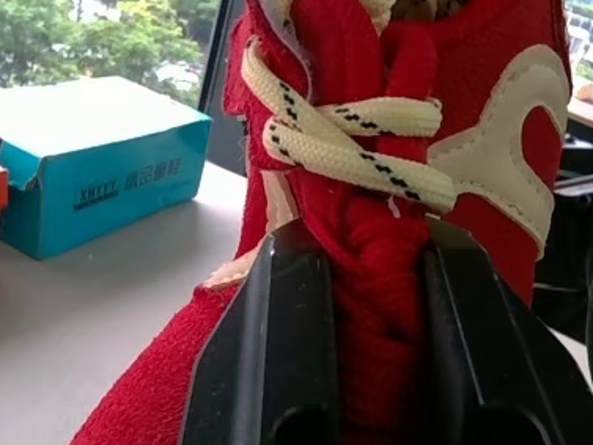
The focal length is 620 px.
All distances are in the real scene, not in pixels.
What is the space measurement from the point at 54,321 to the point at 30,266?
0.078m

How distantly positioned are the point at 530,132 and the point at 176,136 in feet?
1.793

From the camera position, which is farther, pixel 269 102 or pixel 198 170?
pixel 198 170

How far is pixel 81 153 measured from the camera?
1.685ft

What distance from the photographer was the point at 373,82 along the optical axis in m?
0.086

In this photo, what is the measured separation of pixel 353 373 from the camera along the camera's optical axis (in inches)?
2.73

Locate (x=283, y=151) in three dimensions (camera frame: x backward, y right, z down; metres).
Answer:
(-0.081, -0.002, -0.009)

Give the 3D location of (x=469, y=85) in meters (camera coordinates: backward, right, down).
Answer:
(-0.100, 0.028, -0.022)

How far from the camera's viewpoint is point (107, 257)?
1.830ft

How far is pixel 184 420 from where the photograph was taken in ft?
0.215

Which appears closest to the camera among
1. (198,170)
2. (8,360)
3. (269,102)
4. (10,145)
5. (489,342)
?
(489,342)

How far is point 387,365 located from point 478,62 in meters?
0.057

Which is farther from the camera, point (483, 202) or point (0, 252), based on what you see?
point (0, 252)

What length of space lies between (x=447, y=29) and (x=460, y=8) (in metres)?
0.011

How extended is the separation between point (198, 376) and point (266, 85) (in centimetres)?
4.0

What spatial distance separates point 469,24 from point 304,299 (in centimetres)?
6.0

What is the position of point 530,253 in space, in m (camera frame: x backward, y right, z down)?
(-0.109, 0.041, 0.006)

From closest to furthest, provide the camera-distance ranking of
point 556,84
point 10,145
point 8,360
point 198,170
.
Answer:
point 556,84
point 8,360
point 10,145
point 198,170

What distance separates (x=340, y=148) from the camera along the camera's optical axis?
0.256ft

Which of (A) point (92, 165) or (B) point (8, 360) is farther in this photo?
(A) point (92, 165)

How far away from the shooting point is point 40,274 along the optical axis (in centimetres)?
50.8

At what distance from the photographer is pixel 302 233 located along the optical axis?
80 millimetres

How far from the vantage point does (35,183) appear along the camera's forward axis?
0.488 metres
